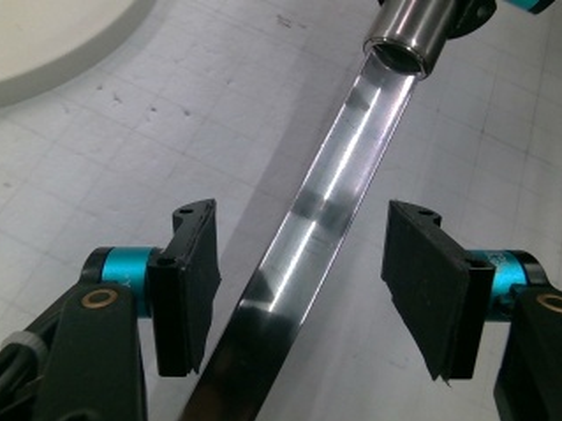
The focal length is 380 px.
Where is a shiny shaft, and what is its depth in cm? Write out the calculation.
Position in the image: (268, 317)
Endpoints: (275, 236), (330, 263)
Apparent size = √((330 − 275)² + (263 − 236)²) = 61 px
Physical size ≈ 1.6 cm
Depth = focal length × physical size / apparent size = 380 × 1.6 / 61 = 10.0 cm
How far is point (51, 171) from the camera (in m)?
0.148
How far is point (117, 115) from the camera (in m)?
0.161
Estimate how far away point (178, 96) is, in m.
0.169
